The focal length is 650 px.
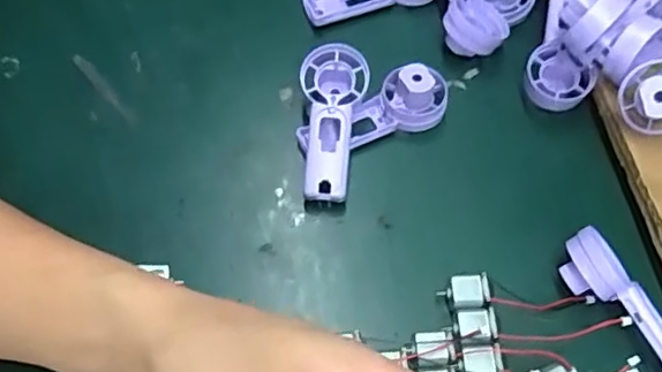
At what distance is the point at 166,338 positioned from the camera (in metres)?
0.230

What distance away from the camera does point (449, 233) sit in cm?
38.1

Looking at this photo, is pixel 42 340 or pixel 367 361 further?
pixel 42 340

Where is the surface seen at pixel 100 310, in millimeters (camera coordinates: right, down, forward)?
(-89, 49, 248)

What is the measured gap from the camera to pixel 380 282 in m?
0.363

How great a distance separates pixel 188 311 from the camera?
0.239 metres

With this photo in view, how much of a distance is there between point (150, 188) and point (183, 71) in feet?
0.281

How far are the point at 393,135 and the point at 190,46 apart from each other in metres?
0.147

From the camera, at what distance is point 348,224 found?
0.381 meters

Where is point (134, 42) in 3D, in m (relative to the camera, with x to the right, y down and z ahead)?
(-0.127, -0.091, 0.434)

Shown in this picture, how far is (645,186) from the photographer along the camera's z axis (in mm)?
365

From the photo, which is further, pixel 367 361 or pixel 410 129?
pixel 410 129

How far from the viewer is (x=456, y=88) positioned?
42.5cm

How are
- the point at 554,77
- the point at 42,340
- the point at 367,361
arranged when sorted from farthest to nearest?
1. the point at 554,77
2. the point at 42,340
3. the point at 367,361

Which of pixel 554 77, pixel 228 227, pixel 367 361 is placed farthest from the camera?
pixel 554 77

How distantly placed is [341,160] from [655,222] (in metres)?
0.175

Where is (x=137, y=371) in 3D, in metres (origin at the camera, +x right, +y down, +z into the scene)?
(-0.073, 0.071, 0.239)

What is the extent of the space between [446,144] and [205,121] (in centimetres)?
15.0

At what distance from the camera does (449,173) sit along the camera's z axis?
0.402m

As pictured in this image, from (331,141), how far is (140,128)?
12.3cm

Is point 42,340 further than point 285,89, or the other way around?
point 285,89

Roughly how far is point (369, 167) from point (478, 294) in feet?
0.339

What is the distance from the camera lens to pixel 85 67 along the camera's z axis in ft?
1.377
